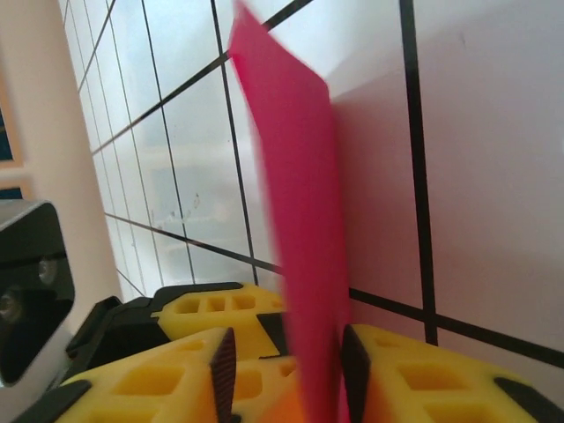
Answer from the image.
<question>Roughly how far is point 479,209 from point 375,307 in the actual scene, in millimeters? No need to be exact. Don't use digits.</question>
<answer>Forty-nine millimetres.</answer>
<question>i need the depth for point 176,12
Report lengths in millimeters. No need to be exact. Don't use digits.</question>
<answer>One hundred ninety-five millimetres.</answer>
<question>How far back from the lens is point 363,367, in millimeters? No need to be exact. Don't use digits.</question>
<answer>Seventy-one millimetres.</answer>
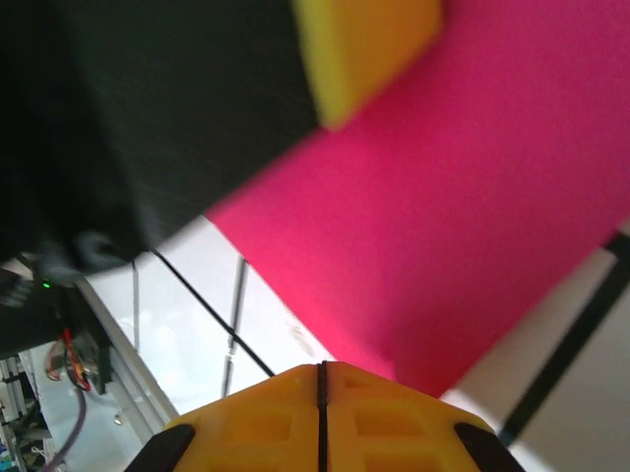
<question>Roughly how far is point 394,112 from point 584,384 in the actual scene, in millimeters? No need to be exact. Don't use digits.</question>
<answer>Sixty-nine millimetres.</answer>
<question>i need the depth for point 394,112
Report lengths in millimeters. No need to be exact. Don't use digits.</question>
<answer>Ninety millimetres.</answer>
<question>How far back from the lens is point 584,384, in millimeters? No need to be exact. Don't use digits.</question>
<answer>Seventy-five millimetres.</answer>
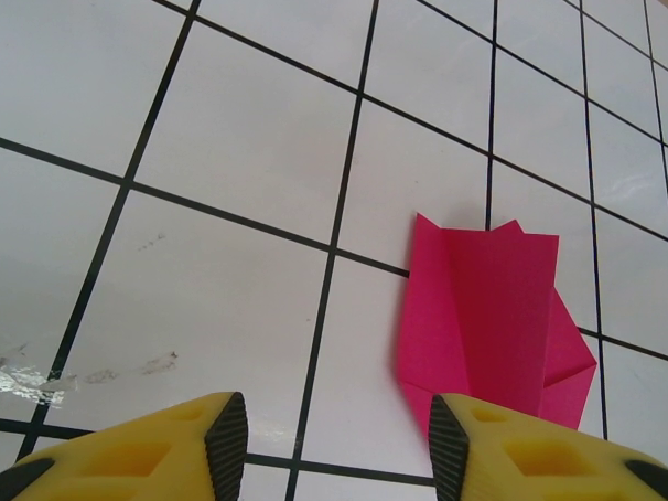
<question>Roughly how far is point 411,86 from point 66,6 in the actual scene, in millimeters? No need to be exact. Don't use digits.</question>
<answer>One hundred eighty-nine millimetres.</answer>
<question>i need the depth for point 411,86
Report lengths in millimeters. No need to be exact. Don't use digits.</question>
<answer>Two hundred seventy-seven millimetres.</answer>
<question>How far back from the lens is point 589,43, in millimeters? No need to be exact. Don't use digits.</question>
<answer>Three hundred eighty-nine millimetres.</answer>
